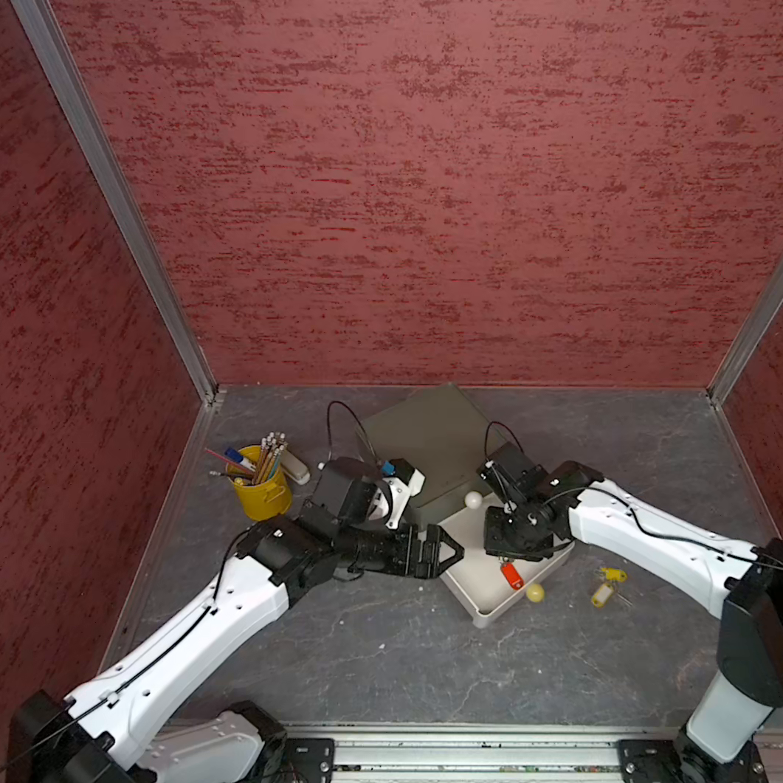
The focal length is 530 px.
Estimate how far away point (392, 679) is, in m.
0.836
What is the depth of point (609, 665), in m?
0.851
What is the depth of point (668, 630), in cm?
88.9
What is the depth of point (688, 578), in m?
0.505
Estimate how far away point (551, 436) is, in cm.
115.3
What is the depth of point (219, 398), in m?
1.239
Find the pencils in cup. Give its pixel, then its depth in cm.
(257, 471), 93.7 cm
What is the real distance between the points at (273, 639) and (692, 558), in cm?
66.8
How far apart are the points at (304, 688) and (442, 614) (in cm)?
24.4
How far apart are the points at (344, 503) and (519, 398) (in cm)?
72.5
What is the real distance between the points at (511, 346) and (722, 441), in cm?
51.1
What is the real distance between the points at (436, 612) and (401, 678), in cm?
11.9
